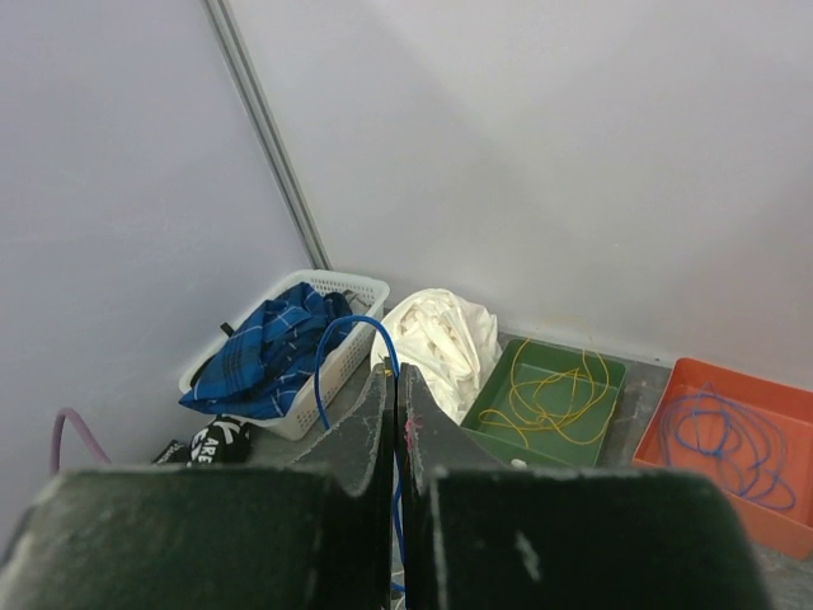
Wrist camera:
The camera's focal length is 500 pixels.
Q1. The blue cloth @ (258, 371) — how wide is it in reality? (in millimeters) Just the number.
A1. 135

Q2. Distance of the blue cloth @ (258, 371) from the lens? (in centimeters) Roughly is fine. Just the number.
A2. 71

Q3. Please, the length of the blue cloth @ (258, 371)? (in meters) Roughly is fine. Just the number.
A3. 0.25

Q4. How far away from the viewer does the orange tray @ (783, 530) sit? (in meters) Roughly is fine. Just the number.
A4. 0.52

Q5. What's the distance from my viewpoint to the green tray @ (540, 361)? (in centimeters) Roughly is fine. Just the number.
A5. 81

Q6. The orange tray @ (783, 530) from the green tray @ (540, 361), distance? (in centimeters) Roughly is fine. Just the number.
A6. 37

